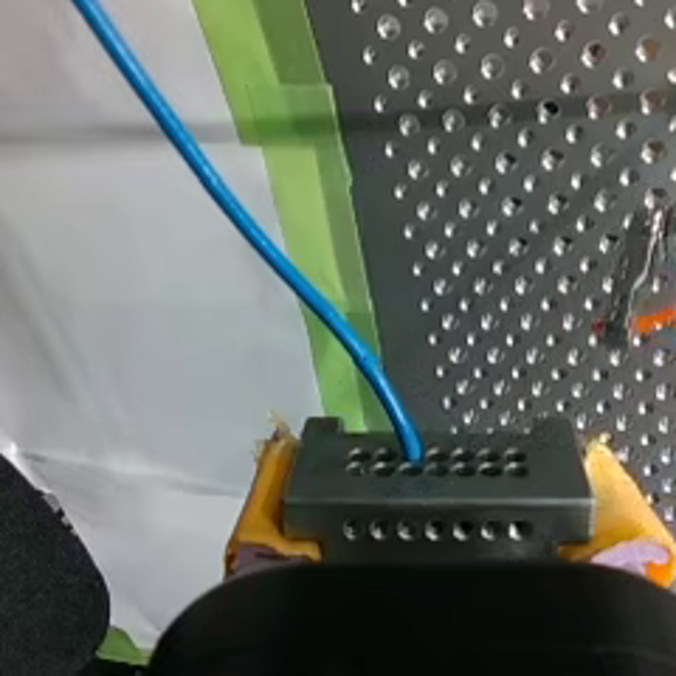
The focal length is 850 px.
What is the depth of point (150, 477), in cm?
58.7
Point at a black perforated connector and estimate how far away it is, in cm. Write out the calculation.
Pixel: (437, 474)
Edge pixels: (285, 488), (587, 488)
Size in pixels = 587 − 285 = 302 px
True size ≈ 4.0 cm
Depth = focal length × true size / size in pixels = 850 × 4.0 / 302 = 11.3 cm
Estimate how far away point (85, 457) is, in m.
0.607
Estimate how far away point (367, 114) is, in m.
0.365
